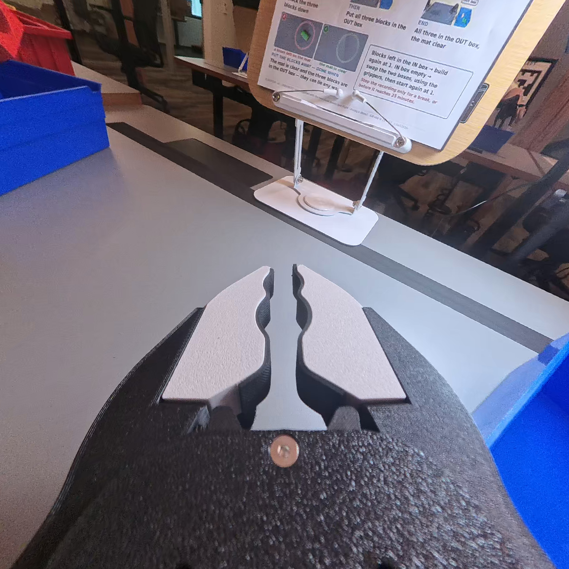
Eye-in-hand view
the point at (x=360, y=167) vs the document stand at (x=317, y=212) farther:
point at (x=360, y=167)
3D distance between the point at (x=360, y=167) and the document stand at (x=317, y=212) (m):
2.95
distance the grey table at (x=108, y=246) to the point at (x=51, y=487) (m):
0.24
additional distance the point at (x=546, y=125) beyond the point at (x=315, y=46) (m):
1.42
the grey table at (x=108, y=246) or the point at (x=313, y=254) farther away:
point at (x=313, y=254)
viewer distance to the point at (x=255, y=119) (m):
2.08
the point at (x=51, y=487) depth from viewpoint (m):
0.15
